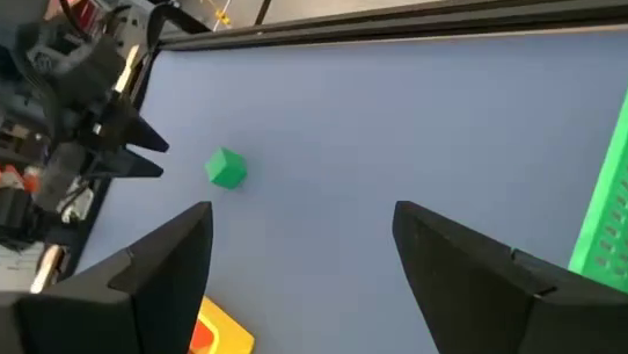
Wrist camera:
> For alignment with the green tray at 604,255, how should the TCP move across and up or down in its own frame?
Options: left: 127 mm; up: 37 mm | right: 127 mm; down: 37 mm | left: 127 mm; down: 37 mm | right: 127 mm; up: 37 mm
right: 127 mm; down: 37 mm
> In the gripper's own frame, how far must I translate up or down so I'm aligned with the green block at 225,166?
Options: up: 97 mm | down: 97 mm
down: 97 mm
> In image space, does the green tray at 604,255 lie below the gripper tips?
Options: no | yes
yes
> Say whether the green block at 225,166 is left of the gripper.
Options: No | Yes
Yes
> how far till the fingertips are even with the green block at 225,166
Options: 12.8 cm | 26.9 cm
26.9 cm
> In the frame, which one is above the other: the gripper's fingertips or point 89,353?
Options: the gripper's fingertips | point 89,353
the gripper's fingertips
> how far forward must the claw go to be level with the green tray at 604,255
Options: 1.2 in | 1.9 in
1.2 in
